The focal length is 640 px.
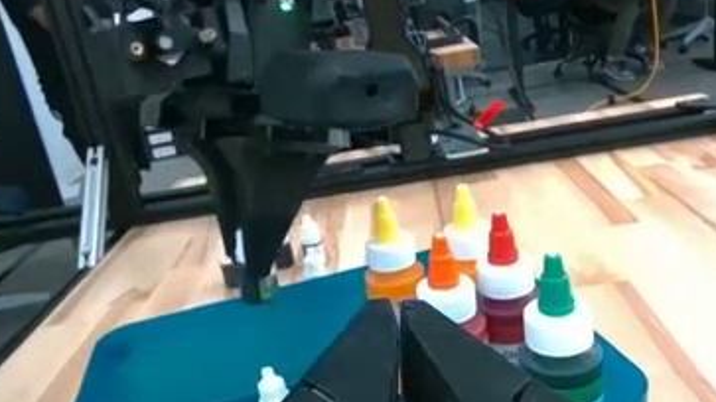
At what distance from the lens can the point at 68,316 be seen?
580 mm

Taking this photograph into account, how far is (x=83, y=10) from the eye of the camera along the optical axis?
2.285 ft

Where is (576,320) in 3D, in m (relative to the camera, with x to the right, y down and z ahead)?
(0.088, 0.048, 0.257)

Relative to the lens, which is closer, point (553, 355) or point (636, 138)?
point (553, 355)

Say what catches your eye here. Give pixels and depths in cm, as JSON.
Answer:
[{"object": "tray", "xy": [144, 375], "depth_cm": 40.3}]

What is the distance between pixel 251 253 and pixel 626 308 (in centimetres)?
25.9

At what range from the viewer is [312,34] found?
33.7cm

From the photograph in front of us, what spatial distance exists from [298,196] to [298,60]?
8.7cm

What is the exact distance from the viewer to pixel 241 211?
32.6cm

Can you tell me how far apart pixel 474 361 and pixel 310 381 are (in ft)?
0.070

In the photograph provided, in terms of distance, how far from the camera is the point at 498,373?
77mm

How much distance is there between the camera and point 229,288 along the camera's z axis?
0.572 m

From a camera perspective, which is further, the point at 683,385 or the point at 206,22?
the point at 683,385

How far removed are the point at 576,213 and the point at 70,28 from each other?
22.09 inches

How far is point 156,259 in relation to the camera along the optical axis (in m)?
0.682

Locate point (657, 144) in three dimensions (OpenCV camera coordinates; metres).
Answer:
(0.343, -0.064, 0.741)

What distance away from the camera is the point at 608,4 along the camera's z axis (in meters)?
3.983

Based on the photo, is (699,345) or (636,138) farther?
(636,138)
